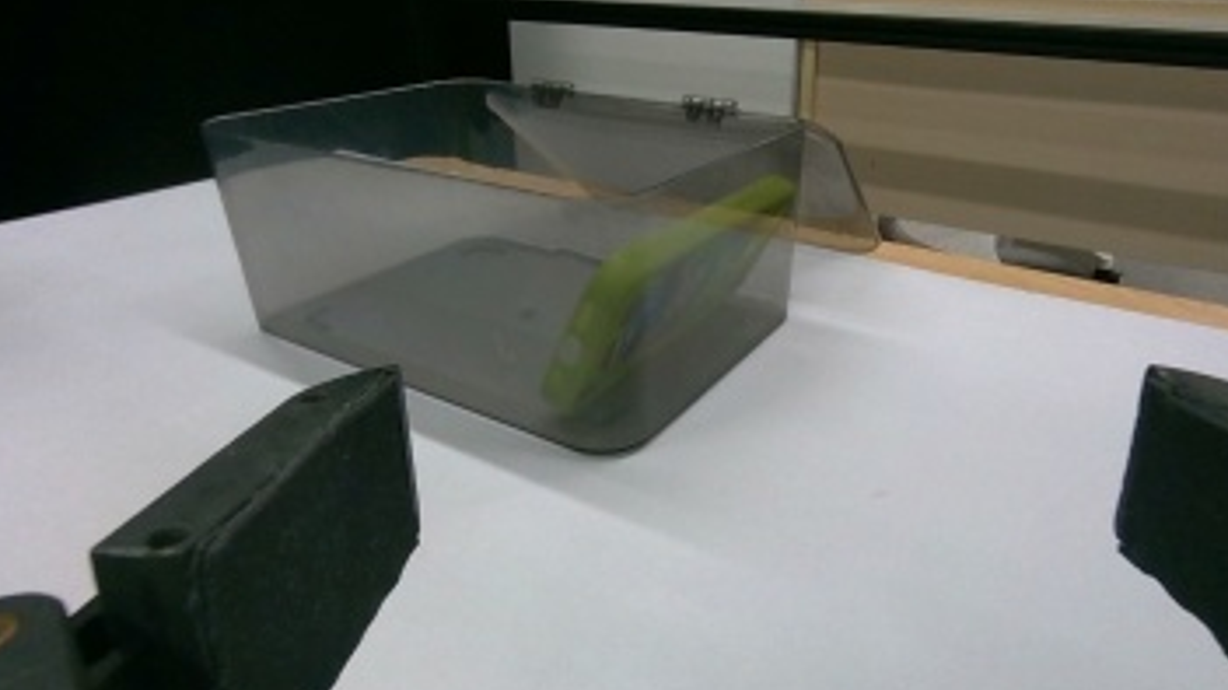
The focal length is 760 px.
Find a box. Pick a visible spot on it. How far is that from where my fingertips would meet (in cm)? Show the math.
Where the fingertips would meet: pixel (758, 404), depth ≈ 11.2 cm
Box: pixel (523, 239), depth ≈ 25.3 cm
Forward = object depth − fingertip depth = 25.3 − 11.2 = 14.1 cm
Right of the fingertips ≈ -6.7 cm
Down from the fingertips ≈ -4.4 cm
Distance = √(forward² + right² + down²) = √(14.1² + (-6.7)² + (-4.4)²) = 16.2 cm
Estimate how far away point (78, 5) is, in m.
1.157
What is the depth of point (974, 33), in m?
1.029
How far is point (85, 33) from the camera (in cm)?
117.6
